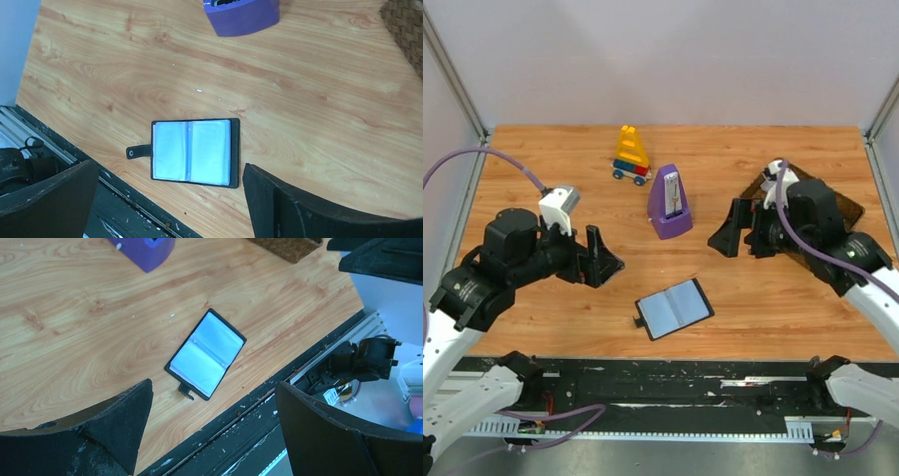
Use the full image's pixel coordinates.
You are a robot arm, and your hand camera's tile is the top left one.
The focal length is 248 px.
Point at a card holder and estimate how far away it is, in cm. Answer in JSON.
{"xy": [194, 151], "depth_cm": 39.4}
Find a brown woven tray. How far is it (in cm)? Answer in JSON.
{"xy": [407, 26], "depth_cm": 23.8}
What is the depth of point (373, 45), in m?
0.289
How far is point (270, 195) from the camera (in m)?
0.102
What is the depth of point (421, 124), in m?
0.267
